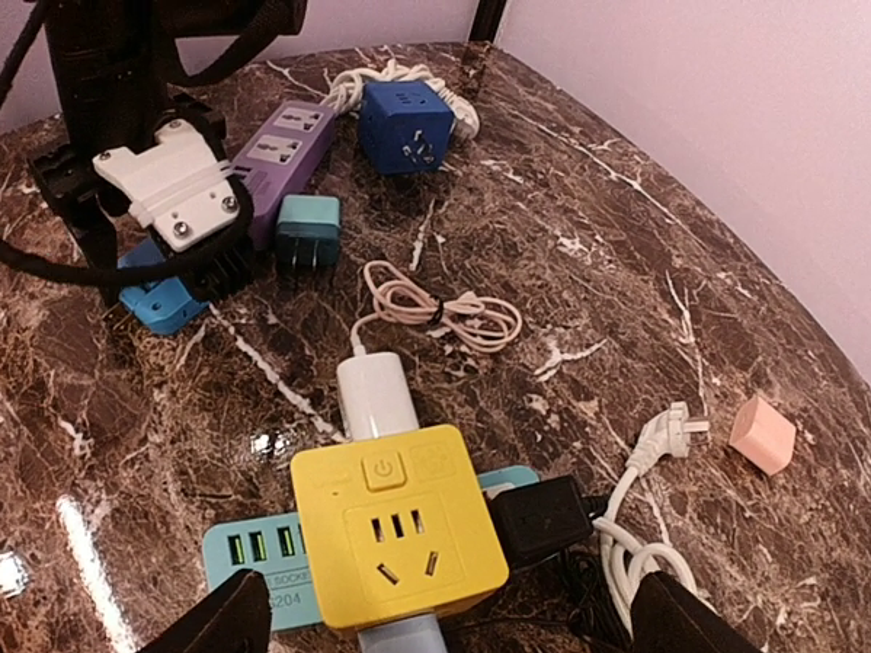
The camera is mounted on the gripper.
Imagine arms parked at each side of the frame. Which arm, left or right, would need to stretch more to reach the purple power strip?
Right.
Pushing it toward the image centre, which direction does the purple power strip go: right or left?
Right.
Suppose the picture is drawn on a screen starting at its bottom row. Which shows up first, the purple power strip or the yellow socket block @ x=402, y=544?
The yellow socket block.
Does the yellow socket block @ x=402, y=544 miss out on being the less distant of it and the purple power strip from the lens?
No.
